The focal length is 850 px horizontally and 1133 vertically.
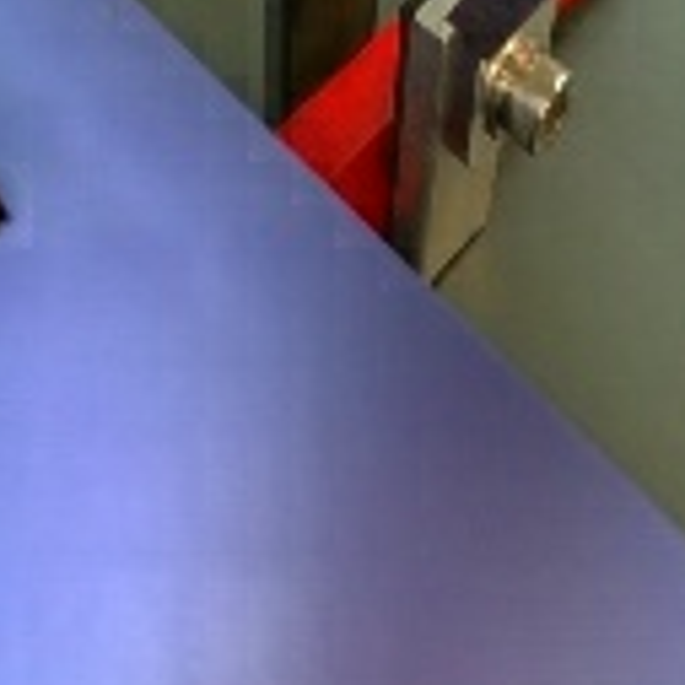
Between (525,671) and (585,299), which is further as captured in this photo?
(585,299)

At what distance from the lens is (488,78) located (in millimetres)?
114

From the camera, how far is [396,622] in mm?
64

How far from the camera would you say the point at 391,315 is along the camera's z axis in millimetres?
76

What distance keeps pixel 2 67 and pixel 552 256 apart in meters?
0.10

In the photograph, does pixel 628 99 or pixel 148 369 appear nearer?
pixel 148 369

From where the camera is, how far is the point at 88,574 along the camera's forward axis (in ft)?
0.21

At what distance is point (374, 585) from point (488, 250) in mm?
90

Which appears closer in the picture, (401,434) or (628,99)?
(401,434)

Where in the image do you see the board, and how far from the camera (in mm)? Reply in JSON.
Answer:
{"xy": [293, 617], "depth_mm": 64}

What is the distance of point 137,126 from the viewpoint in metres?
0.09

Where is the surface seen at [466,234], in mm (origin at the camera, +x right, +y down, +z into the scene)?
(21, -14, 146)

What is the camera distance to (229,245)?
0.08 meters

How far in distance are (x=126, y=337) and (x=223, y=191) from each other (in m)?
0.01

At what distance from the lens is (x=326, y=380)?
7.3cm

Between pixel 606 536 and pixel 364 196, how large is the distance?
0.260 ft

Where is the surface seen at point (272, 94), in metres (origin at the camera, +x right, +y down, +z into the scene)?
(-0.012, -0.032, 0.146)

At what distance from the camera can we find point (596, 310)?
5.65 inches
